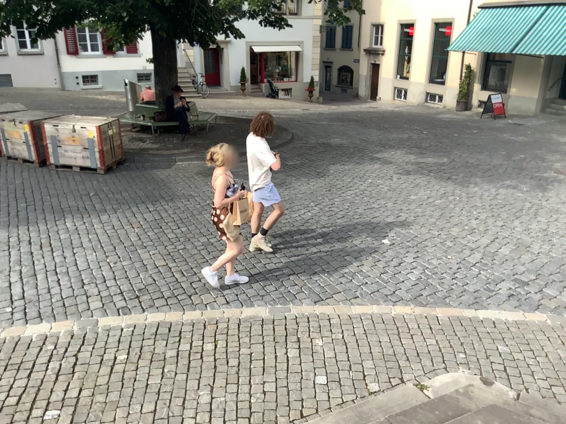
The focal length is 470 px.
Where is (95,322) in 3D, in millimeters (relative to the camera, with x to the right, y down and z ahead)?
(-1835, 1105, 4684)

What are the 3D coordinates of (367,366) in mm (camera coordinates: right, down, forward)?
(769, 1339, 4051)

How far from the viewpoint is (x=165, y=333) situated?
4512 mm

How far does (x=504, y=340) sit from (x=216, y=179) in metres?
3.29

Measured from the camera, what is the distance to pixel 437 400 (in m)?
3.43

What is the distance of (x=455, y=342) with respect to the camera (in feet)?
14.7

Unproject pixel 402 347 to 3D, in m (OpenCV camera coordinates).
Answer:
(1.17, 1.27, 4.40)

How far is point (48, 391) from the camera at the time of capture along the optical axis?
368cm

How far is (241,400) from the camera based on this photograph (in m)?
3.66

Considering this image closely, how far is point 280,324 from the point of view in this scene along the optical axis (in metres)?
4.67

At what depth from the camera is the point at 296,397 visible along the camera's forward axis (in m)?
3.66

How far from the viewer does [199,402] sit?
11.9 ft

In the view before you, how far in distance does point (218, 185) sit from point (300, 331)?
1734 mm

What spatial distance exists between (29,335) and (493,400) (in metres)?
4.06

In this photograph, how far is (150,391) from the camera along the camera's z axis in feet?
12.2
